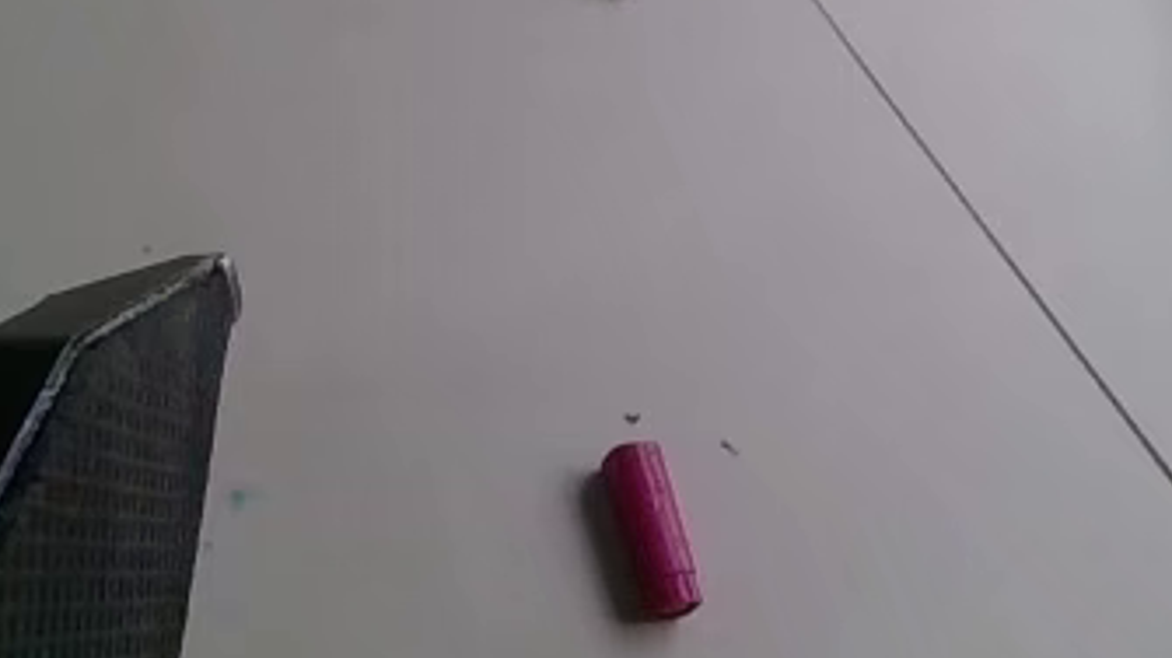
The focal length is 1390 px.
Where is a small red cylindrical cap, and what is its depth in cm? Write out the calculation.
Pixel: (645, 509)
Edges: (626, 444), (678, 615)
Size in pixels = sqrt((678 - 626)^2 + (615 - 444)^2) = 179 px
Physical size ≈ 3.2 cm
Depth = focal length * physical size / size in pixels = 1390 * 3.2 / 179 = 24.8 cm
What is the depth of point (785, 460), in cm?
27.2
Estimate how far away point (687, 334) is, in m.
0.285
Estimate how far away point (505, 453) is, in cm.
25.4
